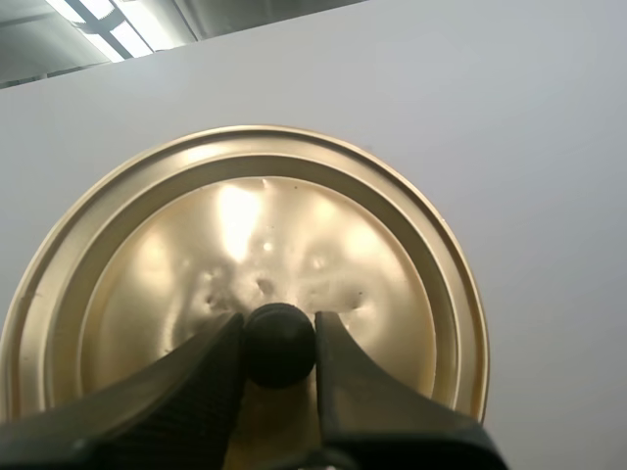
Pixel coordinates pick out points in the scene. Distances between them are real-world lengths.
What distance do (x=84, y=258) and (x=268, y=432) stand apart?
0.090m

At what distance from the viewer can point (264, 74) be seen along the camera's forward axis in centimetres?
34.3

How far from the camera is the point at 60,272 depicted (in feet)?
0.431

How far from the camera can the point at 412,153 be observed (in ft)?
1.055

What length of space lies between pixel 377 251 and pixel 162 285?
0.083 meters

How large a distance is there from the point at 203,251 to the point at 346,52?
27.5 cm

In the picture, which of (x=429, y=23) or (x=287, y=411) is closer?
(x=287, y=411)

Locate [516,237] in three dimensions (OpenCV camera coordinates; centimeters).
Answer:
(15.4, 0.3, 29.8)

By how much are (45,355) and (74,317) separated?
1.4 cm

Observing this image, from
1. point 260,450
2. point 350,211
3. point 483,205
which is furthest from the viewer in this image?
point 483,205

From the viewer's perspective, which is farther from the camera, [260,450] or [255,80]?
[255,80]

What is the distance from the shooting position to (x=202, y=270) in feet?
0.466

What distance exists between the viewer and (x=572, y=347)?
0.276 metres

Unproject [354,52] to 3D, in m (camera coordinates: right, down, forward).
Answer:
(0.031, -0.166, 0.346)

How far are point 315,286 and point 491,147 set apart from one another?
0.810ft

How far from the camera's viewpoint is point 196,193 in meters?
0.149

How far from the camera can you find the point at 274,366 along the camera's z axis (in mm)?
120

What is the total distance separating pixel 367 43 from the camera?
347 millimetres

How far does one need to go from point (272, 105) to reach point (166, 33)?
165mm

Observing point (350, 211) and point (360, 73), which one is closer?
point (350, 211)

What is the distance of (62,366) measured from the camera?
5.04 inches

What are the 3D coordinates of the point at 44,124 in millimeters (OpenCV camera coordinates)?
(-248, -98, 338)

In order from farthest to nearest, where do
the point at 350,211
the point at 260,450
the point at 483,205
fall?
the point at 483,205
the point at 350,211
the point at 260,450
